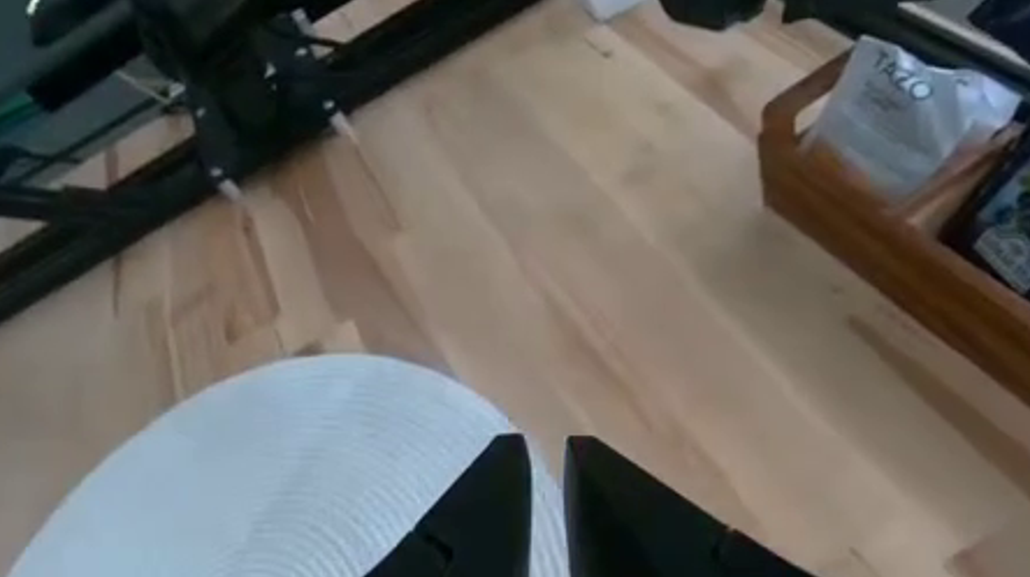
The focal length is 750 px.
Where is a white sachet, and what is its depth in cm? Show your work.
Position in the image: (912, 112)
Edge pixels: (837, 82), (959, 149)
Size in the image = √((959 - 837)² + (149 - 82)²) = 139 px
True size ≈ 6.5 cm
Distance = focal length × true size / size in the image = 750 × 6.5 / 139 = 35.1 cm
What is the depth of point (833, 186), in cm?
35.1
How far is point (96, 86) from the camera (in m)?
0.842
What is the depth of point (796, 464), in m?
0.328
